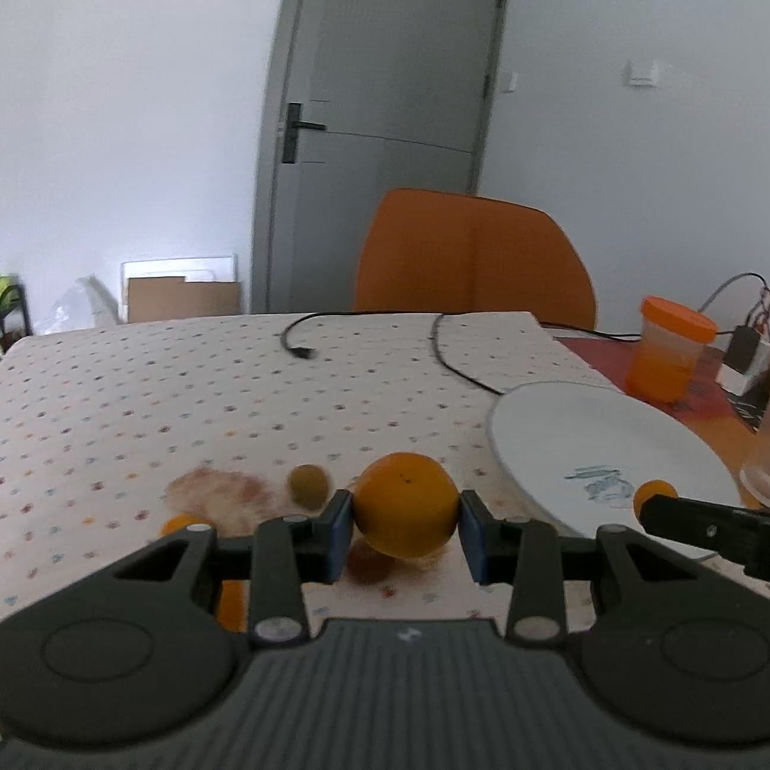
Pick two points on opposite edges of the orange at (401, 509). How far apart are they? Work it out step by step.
Real span ≈ 3.4 cm
Edges: (362, 535), (450, 478)
Span in pixels = √((450 - 362)² + (535 - 478)²) = 105 px
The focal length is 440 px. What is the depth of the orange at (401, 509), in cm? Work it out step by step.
Distance = focal length · real span / span in pixels = 440 · 3.4 / 105 = 14.2 cm
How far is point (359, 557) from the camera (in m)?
0.227
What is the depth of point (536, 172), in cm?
132.3
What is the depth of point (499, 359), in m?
0.481
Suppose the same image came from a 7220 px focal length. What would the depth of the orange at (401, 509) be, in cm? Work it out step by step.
Distance = focal length · real span / span in pixels = 7220 · 3.4 / 105 = 233.8 cm
